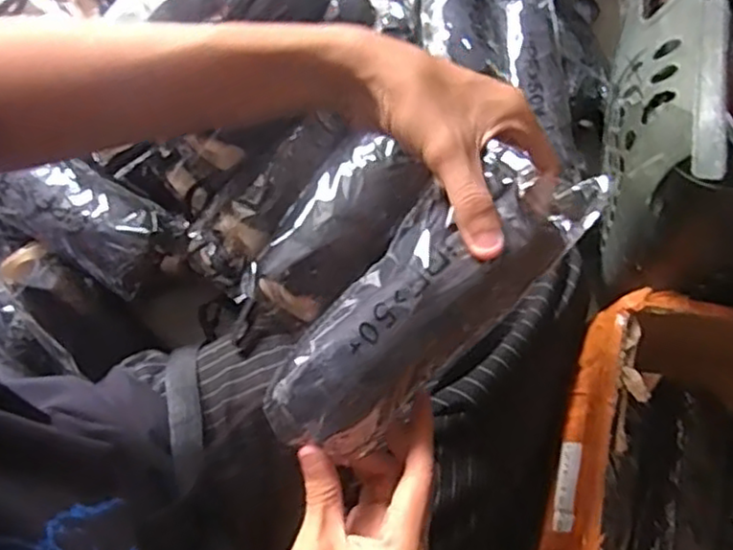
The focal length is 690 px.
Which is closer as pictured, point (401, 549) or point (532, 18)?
point (401, 549)

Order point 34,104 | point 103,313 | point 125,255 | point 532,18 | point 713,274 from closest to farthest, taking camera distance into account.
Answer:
1. point 34,104
2. point 713,274
3. point 125,255
4. point 532,18
5. point 103,313

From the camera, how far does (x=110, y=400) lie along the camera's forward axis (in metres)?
0.489

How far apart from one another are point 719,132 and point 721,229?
0.360 feet

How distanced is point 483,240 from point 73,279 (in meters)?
0.369

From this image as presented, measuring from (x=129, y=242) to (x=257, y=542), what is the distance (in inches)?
9.29

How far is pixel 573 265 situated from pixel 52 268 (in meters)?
0.399

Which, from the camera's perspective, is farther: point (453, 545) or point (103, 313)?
point (103, 313)

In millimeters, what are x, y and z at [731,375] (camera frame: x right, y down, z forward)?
(338, 93, 635)

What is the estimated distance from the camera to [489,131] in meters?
0.345

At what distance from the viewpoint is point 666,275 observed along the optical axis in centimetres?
48.1

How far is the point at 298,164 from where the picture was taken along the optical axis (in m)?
0.523

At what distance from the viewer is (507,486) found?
1.596ft

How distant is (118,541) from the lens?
0.333 m

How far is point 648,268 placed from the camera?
48.0cm

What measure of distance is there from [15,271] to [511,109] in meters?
0.407

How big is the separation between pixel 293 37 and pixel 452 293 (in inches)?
5.81

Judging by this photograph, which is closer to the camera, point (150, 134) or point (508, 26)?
point (150, 134)

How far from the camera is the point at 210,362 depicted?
49.8 centimetres

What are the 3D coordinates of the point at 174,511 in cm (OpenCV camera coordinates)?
(-11.5, 14.2, 41.4)

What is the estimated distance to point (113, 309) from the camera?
64.7 centimetres

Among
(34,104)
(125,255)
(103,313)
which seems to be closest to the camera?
(34,104)

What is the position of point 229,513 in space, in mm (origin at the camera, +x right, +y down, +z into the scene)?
(-93, 162, 471)
